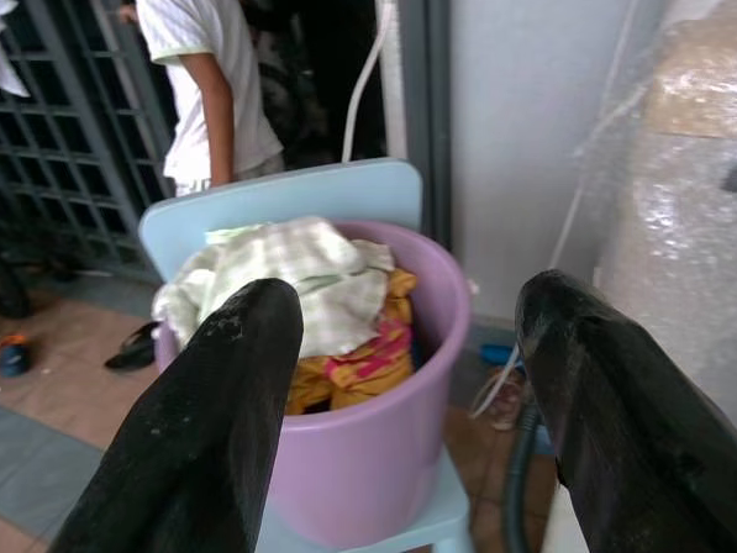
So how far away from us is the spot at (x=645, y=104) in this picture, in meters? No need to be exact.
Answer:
around 0.32 m
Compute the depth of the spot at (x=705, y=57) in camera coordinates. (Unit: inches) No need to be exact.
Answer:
around 12 in
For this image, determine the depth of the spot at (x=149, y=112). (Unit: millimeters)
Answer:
around 1183 mm
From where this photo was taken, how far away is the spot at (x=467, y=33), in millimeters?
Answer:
around 856 mm
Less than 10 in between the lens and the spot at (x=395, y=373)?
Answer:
no
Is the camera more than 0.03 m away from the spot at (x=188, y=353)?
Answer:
yes
